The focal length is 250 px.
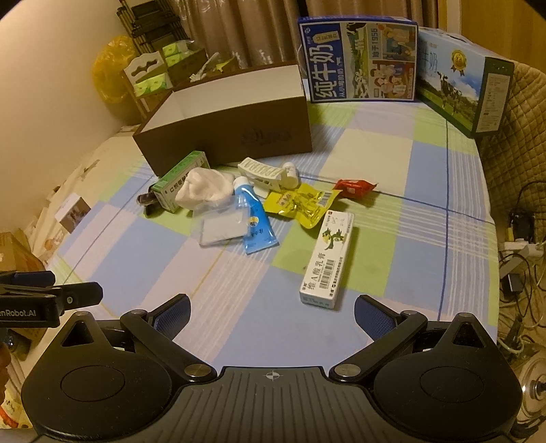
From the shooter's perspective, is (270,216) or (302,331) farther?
(270,216)

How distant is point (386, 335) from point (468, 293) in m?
0.274

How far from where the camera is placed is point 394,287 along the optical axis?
277 millimetres

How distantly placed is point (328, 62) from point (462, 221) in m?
0.446

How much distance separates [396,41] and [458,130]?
9.77 inches

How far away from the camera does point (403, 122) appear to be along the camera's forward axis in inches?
18.63

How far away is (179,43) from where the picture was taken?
119.4 cm

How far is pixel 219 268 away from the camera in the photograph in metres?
0.342

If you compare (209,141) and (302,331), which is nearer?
(302,331)

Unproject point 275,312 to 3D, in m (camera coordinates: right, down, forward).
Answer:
(0.004, 0.090, 0.288)

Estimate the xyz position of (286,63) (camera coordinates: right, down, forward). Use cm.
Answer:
(3.2, -41.4, 51.2)

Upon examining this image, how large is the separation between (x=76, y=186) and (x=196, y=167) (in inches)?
53.53

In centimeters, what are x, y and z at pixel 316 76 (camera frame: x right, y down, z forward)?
(10.4, -38.0, 51.7)

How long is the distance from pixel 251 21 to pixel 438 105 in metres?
1.503

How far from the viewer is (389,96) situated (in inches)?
20.71

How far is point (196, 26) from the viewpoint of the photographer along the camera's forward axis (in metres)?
1.437

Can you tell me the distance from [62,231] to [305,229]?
126.4 centimetres

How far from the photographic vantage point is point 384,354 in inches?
2.45

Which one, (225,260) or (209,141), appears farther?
(209,141)

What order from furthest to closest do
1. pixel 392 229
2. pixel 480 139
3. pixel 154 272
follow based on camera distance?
1. pixel 480 139
2. pixel 154 272
3. pixel 392 229

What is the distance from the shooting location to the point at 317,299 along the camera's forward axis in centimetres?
26.7

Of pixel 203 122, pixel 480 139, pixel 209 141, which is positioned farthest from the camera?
pixel 480 139

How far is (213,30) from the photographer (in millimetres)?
1410
